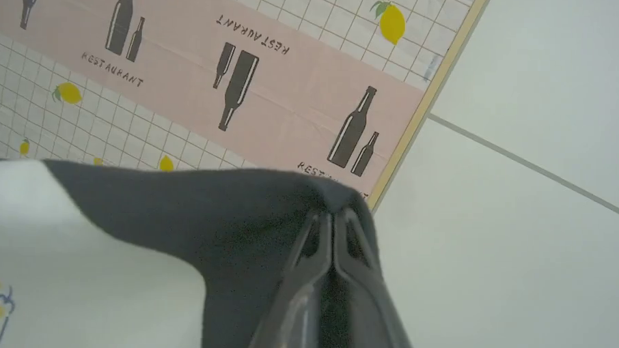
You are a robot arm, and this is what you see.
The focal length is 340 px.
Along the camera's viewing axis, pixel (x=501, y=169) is 0.847 meters out.
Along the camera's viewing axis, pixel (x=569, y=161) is 0.818 meters out.
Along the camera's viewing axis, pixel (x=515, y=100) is 0.817 meters out.
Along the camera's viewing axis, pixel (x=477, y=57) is 0.814 meters out.
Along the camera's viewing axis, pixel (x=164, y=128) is 0.804 meters out.
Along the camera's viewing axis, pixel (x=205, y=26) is 0.745 meters out.
